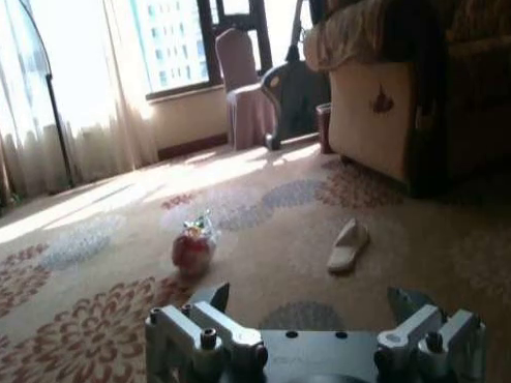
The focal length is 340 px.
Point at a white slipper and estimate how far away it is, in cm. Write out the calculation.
Location: (349, 245)
Endpoints: (335, 241), (359, 256)
Size in the image = √((359 − 335)² + (256 − 241)²) = 28 px
Real size ≈ 9.8 cm
Depth = focal length × real size / size in the image = 340 × 9.8 / 28 = 119.0 cm
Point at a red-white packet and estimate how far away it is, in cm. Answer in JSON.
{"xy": [192, 251], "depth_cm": 121.6}
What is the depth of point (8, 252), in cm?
184.3
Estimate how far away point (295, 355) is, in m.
0.12
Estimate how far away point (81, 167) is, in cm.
325.8
